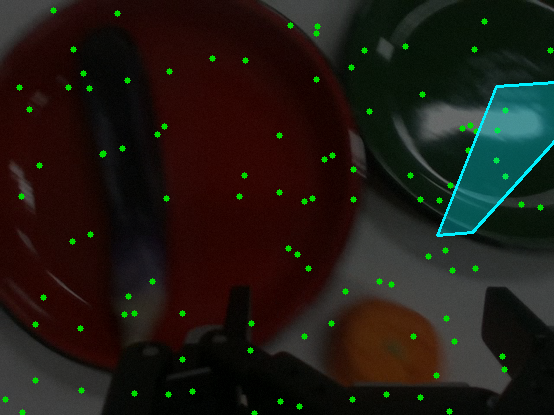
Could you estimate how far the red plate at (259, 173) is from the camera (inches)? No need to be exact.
The picture puts the red plate at (259, 173) at a depth of 13 in.
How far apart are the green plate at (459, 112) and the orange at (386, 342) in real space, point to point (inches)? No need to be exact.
The distance separating the green plate at (459, 112) and the orange at (386, 342) is roughly 6 in.
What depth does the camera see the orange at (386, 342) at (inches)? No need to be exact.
The distance between the lens and the orange at (386, 342) is 11 in.
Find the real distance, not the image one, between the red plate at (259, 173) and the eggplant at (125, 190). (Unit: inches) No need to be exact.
The real-world distance between the red plate at (259, 173) and the eggplant at (125, 190) is approximately 3 in.
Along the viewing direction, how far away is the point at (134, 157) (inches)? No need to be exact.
The z-distance from the camera to the point at (134, 157) is 12 in.
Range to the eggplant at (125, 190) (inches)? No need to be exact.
Looking through the camera, the eggplant at (125, 190) is about 12 in away.
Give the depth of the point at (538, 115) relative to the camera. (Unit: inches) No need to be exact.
Judging by eye, the point at (538, 115) is 14 in from the camera.
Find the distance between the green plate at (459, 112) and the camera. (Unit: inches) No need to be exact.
The picture puts the green plate at (459, 112) at a depth of 14 in.
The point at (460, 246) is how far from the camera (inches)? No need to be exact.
In this image, the depth of the point at (460, 246) is roughly 13 in.
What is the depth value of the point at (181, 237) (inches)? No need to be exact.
Judging by eye, the point at (181, 237) is 13 in from the camera.
